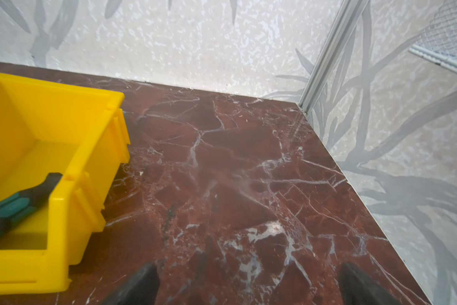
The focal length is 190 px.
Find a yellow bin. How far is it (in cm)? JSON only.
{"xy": [58, 128], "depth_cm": 22.6}
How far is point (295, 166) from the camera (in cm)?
33.3
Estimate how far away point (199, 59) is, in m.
0.42
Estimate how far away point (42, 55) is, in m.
0.36
